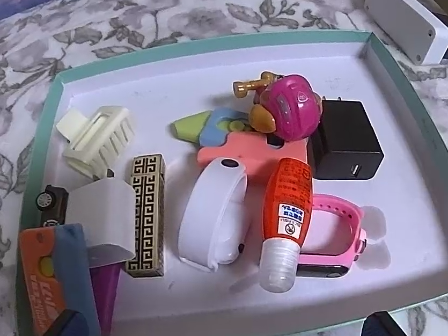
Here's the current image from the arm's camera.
**Question:** Would the black charger cube near (343,146) have to shift to the right or to the left to be centred horizontally in the shot?
**Answer:** left

**Question:** Work out the camera-relative left/right, up/down and forward/back move that takes the orange glue bottle near (289,187) to the spot where the black charger cube near (343,146) is. In centimeters, please. Use signs: + is right and up and forward.
**Answer:** 3.9, 2.8, 1.9

